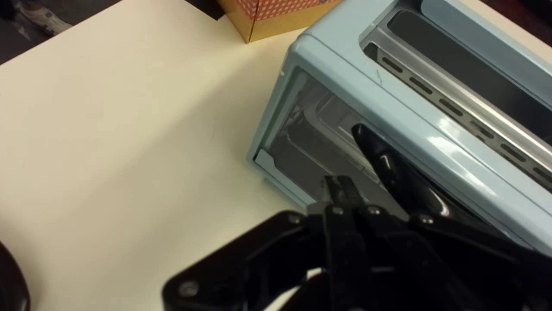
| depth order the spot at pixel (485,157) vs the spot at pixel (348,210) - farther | The spot at pixel (485,157). |
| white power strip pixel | Not in view. |
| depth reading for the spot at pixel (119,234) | 30.6 centimeters. |
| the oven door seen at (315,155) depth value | 32.7 centimeters. |
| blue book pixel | Not found. |
